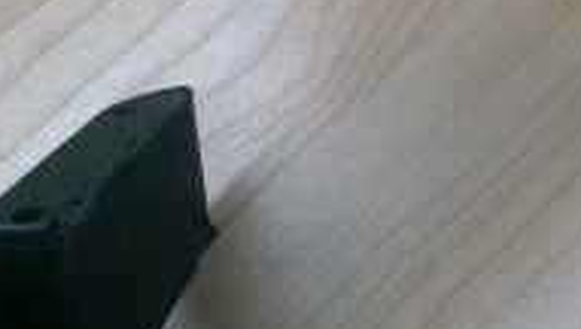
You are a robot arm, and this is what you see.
**Question:** depth from camera for the spot at (436, 211)
A: 0.106 m B: 0.235 m C: 0.071 m D: 0.158 m
**Answer:** A

**Question:** If I'm looking through this camera, how far away is the spot at (129, 89)?
A: 0.083 m B: 0.184 m C: 0.056 m D: 0.124 m
**Answer:** D

**Question:** Does the gap between the lens and the spot at (363, 129) exceed 0.2 m?
A: Yes B: No
**Answer:** B

**Question:** Less than 0.2 m between the lens and the spot at (536, 300)?
A: Yes B: No
**Answer:** A

**Question:** Report the point-to-point distance between the spot at (129, 89) and the spot at (436, 211).
A: 0.110 m B: 0.208 m C: 0.058 m D: 0.031 m
**Answer:** C

**Question:** I want to know how far the spot at (165, 178) is from the camera.
A: 0.041 m B: 0.089 m
**Answer:** B

